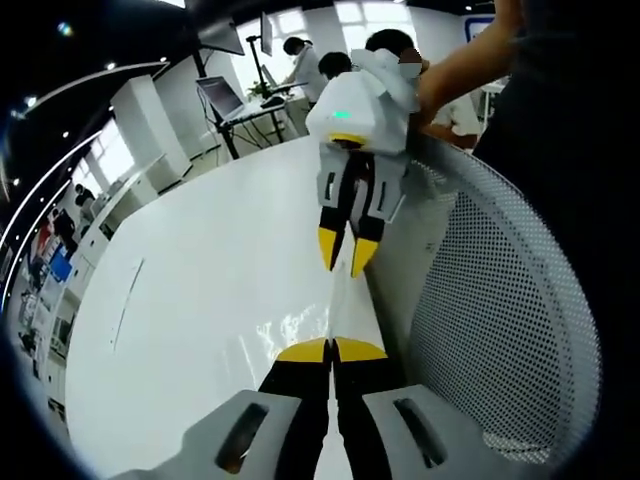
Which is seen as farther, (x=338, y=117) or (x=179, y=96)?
(x=179, y=96)

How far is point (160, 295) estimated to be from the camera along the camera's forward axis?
33.6 centimetres

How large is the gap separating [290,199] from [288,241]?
0.127 m

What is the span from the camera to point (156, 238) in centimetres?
50.5

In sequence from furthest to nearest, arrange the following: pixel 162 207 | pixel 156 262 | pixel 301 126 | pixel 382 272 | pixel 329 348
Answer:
pixel 301 126 > pixel 162 207 > pixel 156 262 > pixel 382 272 > pixel 329 348

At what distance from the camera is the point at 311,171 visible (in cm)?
51.2

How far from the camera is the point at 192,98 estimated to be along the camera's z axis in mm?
3077

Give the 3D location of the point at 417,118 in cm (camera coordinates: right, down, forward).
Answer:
(9.7, -13.0, 18.2)

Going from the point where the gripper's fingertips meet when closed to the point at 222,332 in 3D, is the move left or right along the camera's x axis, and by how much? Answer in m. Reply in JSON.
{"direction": "left", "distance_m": 0.147}

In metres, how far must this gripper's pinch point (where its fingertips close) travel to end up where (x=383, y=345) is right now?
0.127

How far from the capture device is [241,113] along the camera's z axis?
73.2cm

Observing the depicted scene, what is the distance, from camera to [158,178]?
10.441 ft

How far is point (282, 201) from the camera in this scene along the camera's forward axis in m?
0.445

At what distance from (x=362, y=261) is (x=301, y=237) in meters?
0.169

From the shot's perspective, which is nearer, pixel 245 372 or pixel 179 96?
pixel 245 372

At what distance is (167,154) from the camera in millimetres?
3066

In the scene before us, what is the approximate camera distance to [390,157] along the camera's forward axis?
0.167 meters

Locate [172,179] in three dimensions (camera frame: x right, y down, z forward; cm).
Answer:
(-311.5, -124.8, 333.8)

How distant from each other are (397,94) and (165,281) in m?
0.507

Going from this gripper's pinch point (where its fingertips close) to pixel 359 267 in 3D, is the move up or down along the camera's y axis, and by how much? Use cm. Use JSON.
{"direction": "up", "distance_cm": 2.4}

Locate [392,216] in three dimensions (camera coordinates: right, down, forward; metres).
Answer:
(0.060, -0.022, 0.186)

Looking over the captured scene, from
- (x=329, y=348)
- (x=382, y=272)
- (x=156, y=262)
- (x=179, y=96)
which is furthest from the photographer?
(x=179, y=96)

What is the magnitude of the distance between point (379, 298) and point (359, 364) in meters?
0.201

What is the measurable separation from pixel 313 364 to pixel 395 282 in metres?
0.216

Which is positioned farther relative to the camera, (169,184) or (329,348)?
(169,184)

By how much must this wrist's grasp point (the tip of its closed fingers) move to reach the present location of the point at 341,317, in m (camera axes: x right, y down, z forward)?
(0.021, 0.042, 0.121)

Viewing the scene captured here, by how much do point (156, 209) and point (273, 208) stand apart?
2.189 feet
